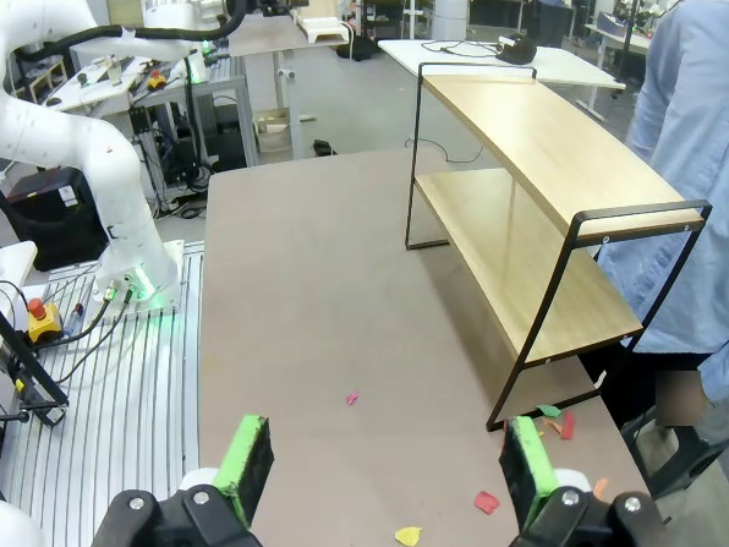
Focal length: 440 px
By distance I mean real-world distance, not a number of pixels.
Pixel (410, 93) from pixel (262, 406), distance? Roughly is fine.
3.51 meters.
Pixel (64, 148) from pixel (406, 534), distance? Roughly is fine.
0.81 meters.
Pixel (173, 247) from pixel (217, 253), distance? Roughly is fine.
0.29 meters.
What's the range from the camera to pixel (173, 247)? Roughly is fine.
1.06 meters.
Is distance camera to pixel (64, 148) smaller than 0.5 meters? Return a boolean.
False
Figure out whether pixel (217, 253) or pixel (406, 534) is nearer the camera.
Pixel (406, 534).
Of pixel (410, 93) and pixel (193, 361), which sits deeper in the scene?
Pixel (410, 93).
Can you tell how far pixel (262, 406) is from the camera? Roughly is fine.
0.60 meters.
